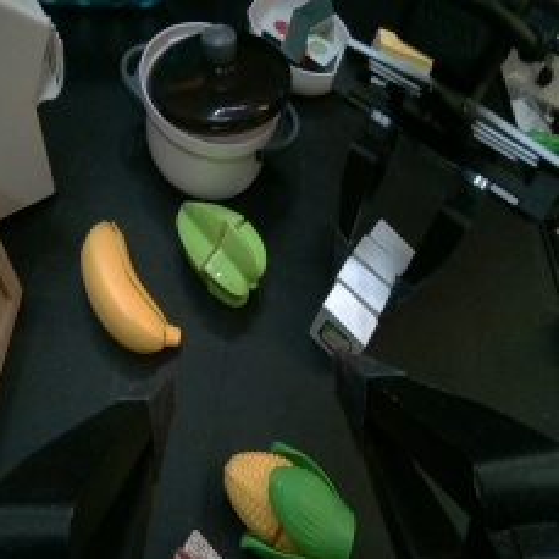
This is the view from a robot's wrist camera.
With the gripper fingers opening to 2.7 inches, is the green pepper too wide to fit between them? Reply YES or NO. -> NO
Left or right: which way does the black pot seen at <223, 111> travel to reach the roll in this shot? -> Right
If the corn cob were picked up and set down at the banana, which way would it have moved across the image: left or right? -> Left
